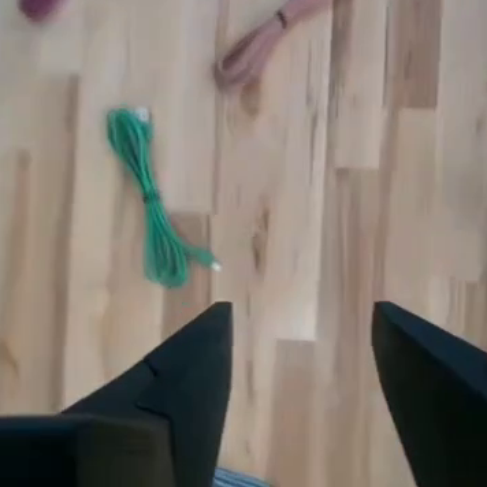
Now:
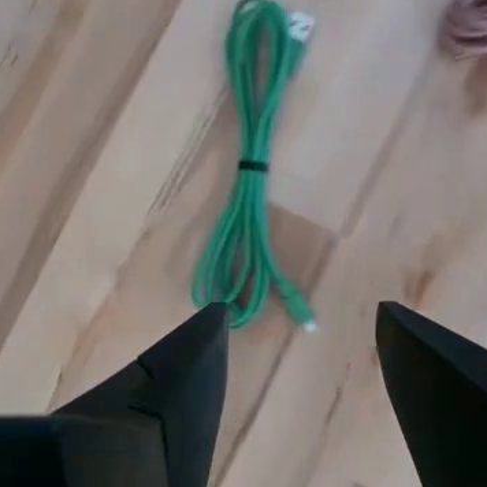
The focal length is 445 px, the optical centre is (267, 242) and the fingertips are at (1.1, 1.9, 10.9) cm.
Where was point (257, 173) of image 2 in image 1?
[154, 201]
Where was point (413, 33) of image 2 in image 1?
[201, 89]
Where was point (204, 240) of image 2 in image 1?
[143, 246]
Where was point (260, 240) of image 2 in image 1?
[171, 235]
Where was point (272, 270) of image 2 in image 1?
[184, 247]
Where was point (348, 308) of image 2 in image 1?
[232, 248]
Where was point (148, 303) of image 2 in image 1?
[129, 293]
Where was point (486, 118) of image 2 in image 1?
[259, 116]
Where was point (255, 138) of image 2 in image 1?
[144, 183]
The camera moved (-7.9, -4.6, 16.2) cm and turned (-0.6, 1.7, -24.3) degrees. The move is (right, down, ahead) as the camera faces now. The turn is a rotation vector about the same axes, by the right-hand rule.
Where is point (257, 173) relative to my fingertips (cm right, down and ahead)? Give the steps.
Same point in image 1: (154, 201)
Lens distortion: small
Corrected for the turn = (154, 201) rotated by (0.6, -1.7, 24.3) degrees = (168, 150)
Shift in x = 168 − 257 = -89 px
Pixels from centre = 168 − 267 = -99 px
Depth = (focal length × move right − pixels from centre × move ahead) / shift = (445 × (-7.9) − (-99) × 16.2) / (-89) = (-3515.5 − (-1603.8)) / (-89) = -1911.7 / (-89) = 21.5 cm
Right of the camera = (x − centre x) × depth / focal length = (257 − 267) × 21.5 / 445 = -0.5 cm
Down from the camera = (y − centre y) × depth / focal length = (173 − 242) × 21.5 / 445 = -3.3 cm
Offset = (right, down, depth) − fingertips = (-0.5, -3.3, 21.5) − (1.1, 1.9, 10.9) = (-1.6, -5.2, 10.6) cm
Between the fingers? no
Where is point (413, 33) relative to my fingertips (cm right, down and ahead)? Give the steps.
Same point in image 1: (201, 89)
Lens distortion: small
Corrected for the turn = (201, 89) rotated by (0.6, -1.7, 24.3) degrees = (258, 67)
Shift in x = 258 − 413 = -155 px
Pixels from centre = 258 − 267 = -9 px
Depth = (focal length × move right − pixels from centre × move ahead) / shift = (445 × (-7.9) − (-9) × 16.2) / (-155) = (-3515.5 − (-145.8)) / (-155) = -3369.7 / (-155) = 21.7 cm
Right of the camera = (x − centre x) × depth / focal length = (413 − 267) × 21.7 / 445 = 7.1 cm
Down from the camera = (y − centre y) × depth / focal length = (33 − 242) × 21.7 / 445 = -10.2 cm
Offset = (right, down, depth) − fingertips = (7.1, -10.2, 21.7) − (1.1, 1.9, 10.9) = (6.0, -12.1, 10.8) cm
Between the fingers? no
